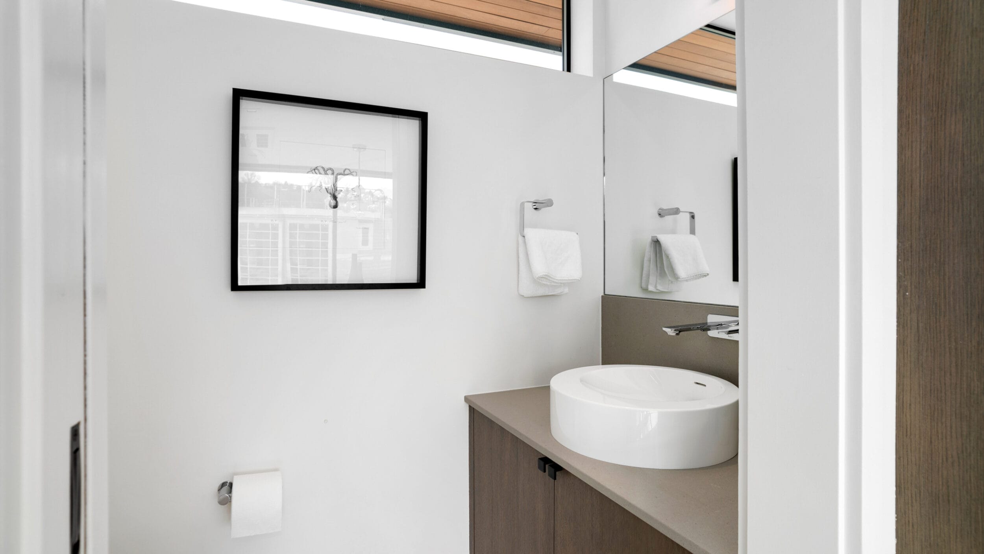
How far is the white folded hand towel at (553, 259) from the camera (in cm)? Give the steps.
Opposite edges: (528, 257), (581, 257)
Physical span: about 17.2 cm
Span in the image = 581 - 528 = 53 px
Focal length: about 500 px
Distance = focal length * physical span / span in the image = 500 * 17.2 / 53 = 162.3 cm
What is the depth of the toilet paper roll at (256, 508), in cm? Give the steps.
Opposite edges: (257, 472), (257, 535)
Physical span: about 15.1 cm
Span in the image = 535 - 472 = 63 px
Distance = focal length * physical span / span in the image = 500 * 15.1 / 63 = 119.8 cm
